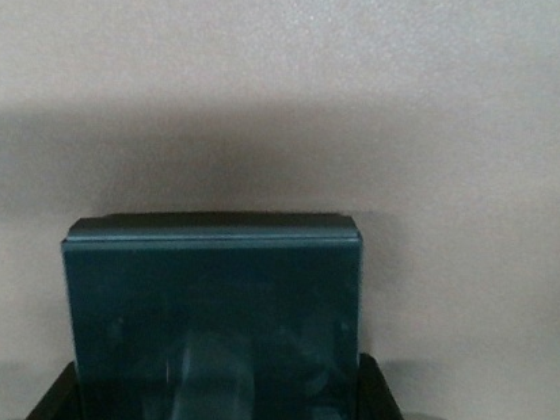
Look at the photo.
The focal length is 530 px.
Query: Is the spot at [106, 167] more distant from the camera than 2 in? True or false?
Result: True
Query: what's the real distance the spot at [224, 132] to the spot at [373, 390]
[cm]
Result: Approximately 7.5 cm.
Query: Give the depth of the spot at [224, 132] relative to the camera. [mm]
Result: I'd say 132 mm.
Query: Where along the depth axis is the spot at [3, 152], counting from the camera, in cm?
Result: The camera is 13.1 cm from the spot at [3, 152].
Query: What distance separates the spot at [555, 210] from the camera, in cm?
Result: Estimated at 14.0 cm.
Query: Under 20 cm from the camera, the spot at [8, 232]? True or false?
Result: True
